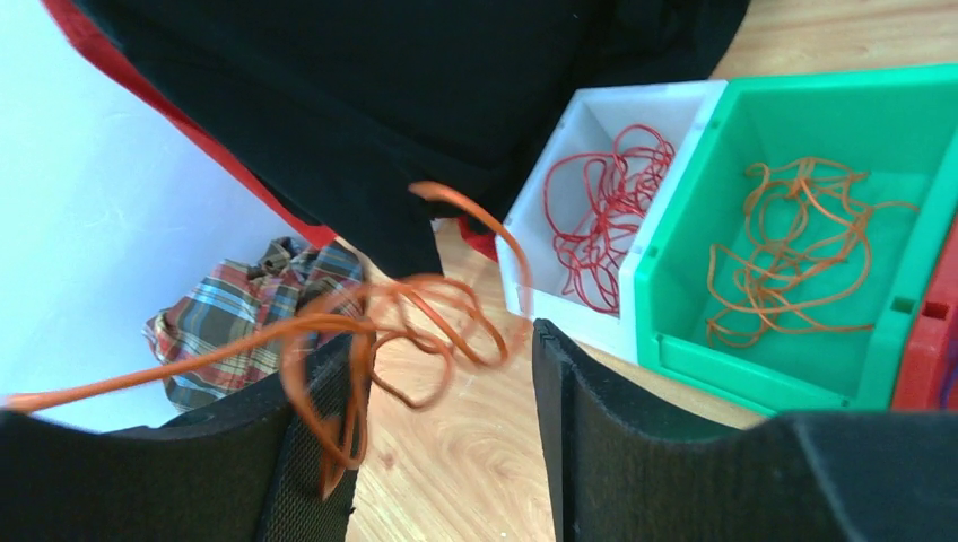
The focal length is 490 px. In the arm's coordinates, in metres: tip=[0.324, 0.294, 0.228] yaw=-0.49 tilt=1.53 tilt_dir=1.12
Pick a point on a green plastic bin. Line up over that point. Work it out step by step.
Green plastic bin: pixel (867, 119)
Where the gripper would land: (685, 477)
Offset right in the picture ≈ 0.156 m
Offset up in the picture ≈ 0.148 m
Picture right, in the arm's axes = (cos(yaw), sin(yaw)) = (cos(-0.49), sin(-0.49)) = (0.882, -0.471)
Picture up, in the arm's axes = (-sin(yaw), cos(yaw)) = (0.471, 0.882)
Move = offset right · picture right + offset up · picture up = 0.156 · (0.882, -0.471) + 0.148 · (0.471, 0.882) = (0.207, 0.057) m
Target = tip + move = (0.324, 0.294) + (0.207, 0.057) = (0.531, 0.351) m
Distance to move = √(0.207² + 0.057²) = 0.215 m
Already lined up (within 0.02 m)? 0.215 ≥ 0.02, so no
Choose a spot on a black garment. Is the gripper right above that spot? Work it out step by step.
Black garment: pixel (364, 96)
Where the gripper would land: (685, 477)
Offset right in the picture ≈ -0.090 m
Offset up in the picture ≈ 0.213 m
Picture right, in the arm's axes = (cos(yaw), sin(yaw)) = (cos(-0.49), sin(-0.49)) = (0.882, -0.471)
Picture up, in the arm's axes = (-sin(yaw), cos(yaw)) = (0.471, 0.882)
Move = offset right · picture right + offset up · picture up = -0.090 · (0.882, -0.471) + 0.213 · (0.471, 0.882) = (0.021, 0.230) m
Target = tip + move = (0.324, 0.294) + (0.021, 0.230) = (0.345, 0.524) m
Distance to move = √(0.021² + 0.230²) = 0.231 m
Lined up (within 0.02 m)? 0.231 ≥ 0.02, so no
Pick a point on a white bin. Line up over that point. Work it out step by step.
White bin: pixel (673, 106)
Where the gripper would land: (685, 477)
Offset right in the picture ≈ 0.072 m, ignoring height (the point only appears left of the landing spot because of the viewpoint)
Offset up in the picture ≈ 0.213 m
Picture right, in the arm's axes = (cos(yaw), sin(yaw)) = (cos(-0.49), sin(-0.49)) = (0.882, -0.471)
Picture up, in the arm's axes = (-sin(yaw), cos(yaw)) = (0.471, 0.882)
Move = offset right · picture right + offset up · picture up = 0.072 · (0.882, -0.471) + 0.213 · (0.471, 0.882) = (0.164, 0.154) m
Target = tip + move = (0.324, 0.294) + (0.164, 0.154) = (0.488, 0.448) m
Distance to move = √(0.164² + 0.154²) = 0.225 m
Already lined up (within 0.02 m)? 0.225 ≥ 0.02, so no
